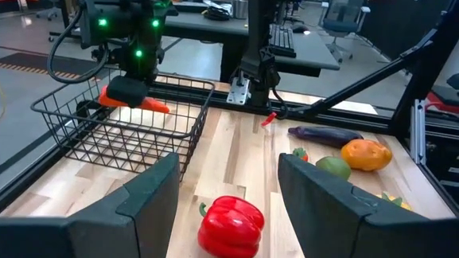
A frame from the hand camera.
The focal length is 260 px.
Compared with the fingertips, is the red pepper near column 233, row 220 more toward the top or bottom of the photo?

Bottom

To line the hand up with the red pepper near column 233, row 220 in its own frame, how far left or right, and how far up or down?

Right 2.3 centimetres and down 17.7 centimetres

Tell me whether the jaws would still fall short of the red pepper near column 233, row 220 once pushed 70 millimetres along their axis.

Yes

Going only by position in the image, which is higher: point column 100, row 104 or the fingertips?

Point column 100, row 104

